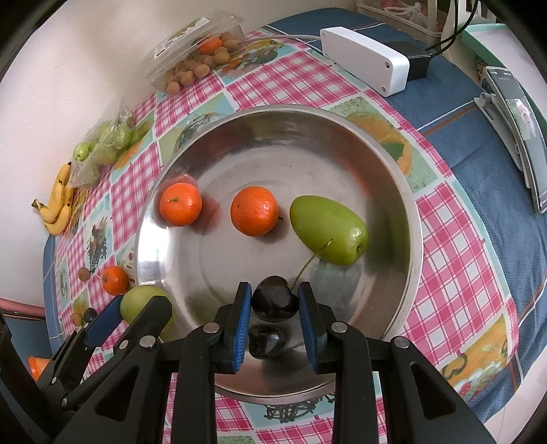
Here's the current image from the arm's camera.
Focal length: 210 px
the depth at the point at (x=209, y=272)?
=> 17.6 centimetres
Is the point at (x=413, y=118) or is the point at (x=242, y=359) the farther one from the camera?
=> the point at (x=413, y=118)
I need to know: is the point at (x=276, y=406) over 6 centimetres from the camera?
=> yes
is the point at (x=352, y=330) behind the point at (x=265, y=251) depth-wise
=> no
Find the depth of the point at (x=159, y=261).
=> 18.1 centimetres
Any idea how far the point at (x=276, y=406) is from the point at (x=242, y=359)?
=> 10.8 centimetres
